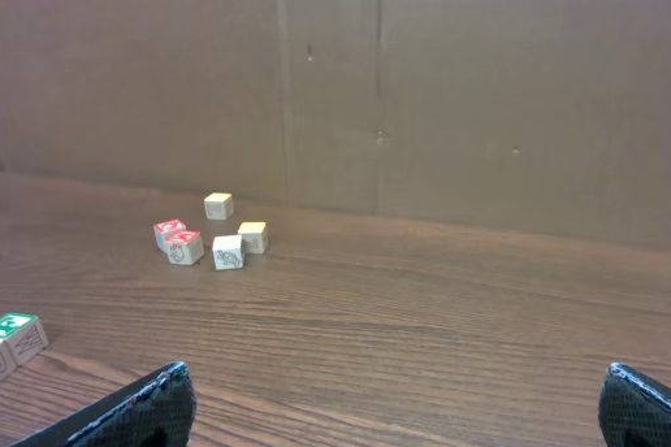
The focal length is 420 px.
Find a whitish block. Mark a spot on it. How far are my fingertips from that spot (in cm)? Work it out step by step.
Where the fingertips would meet: at (393, 386), depth ~ 9.5 cm
Whitish block: at (185, 247), depth ~ 48.8 cm
Ahead = object depth - fingertip depth = 48.8 - 9.5 = 39.3 cm
Right of the fingertips ~ -24.2 cm
Down from the fingertips ~ -1.7 cm
Straight-line distance = sqrt(ahead**2 + right**2 + down**2) = sqrt(39.3**2 + (-24.2)**2 + (-1.7)**2) = 46.2 cm
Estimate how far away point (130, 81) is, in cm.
67.6
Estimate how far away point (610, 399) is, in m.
0.091
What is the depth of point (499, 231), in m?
0.608
